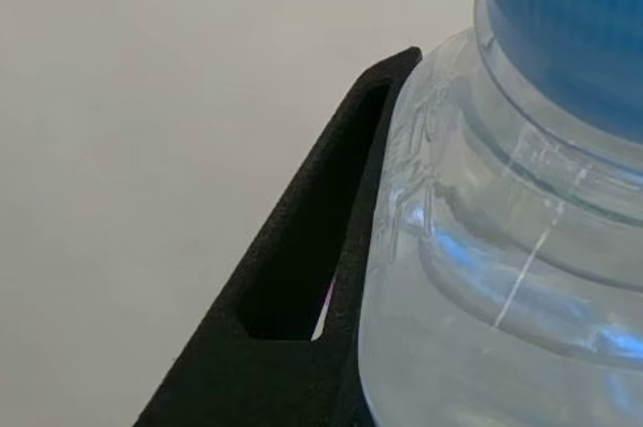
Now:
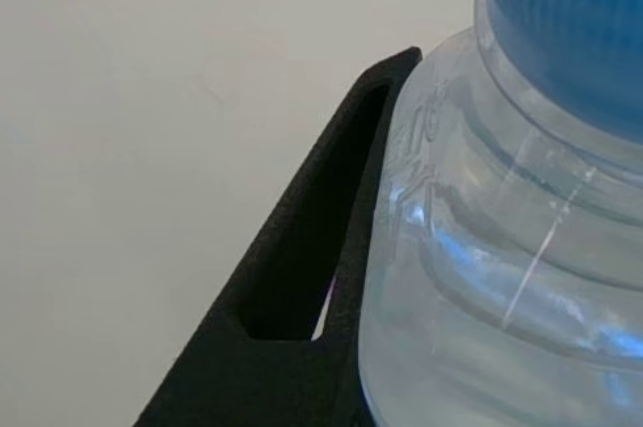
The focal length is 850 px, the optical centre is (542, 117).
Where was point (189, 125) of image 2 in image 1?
[329, 92]
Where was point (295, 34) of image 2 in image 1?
[415, 16]
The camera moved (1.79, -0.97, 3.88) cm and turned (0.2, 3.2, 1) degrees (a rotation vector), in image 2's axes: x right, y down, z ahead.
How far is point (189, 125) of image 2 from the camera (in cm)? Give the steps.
Same point in image 1: (329, 92)
Lens distortion: small
Without the rotation = (329, 92) rotated by (-0.2, -3.2, -1) degrees = (277, 99)
Shift in x = 277 - 189 = 88 px
Pixels from centre = 277 - 542 = -265 px
Depth = (focal length * move right - pixels from centre * move ahead) / shift = (850 * 1.79 - (-265) * 3.88) / 88 = (1521.5 - (-1028.2)) / 88 = 2549.7 / 88 = 29.0 cm
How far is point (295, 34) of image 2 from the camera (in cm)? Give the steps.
Same point in image 1: (415, 16)
Lens distortion: small
Without the rotation = (415, 16) rotated by (-0.2, -3.2, -1) degrees = (364, 21)
Shift in x = 364 - 295 = 69 px
Pixels from centre = 364 - 542 = -178 px
Depth = (focal length * move right - pixels from centre * move ahead) / shift = (850 * 1.79 - (-178) * 3.88) / 69 = (1521.5 - (-690.64)) / 69 = 2212.14 / 69 = 32.1 cm
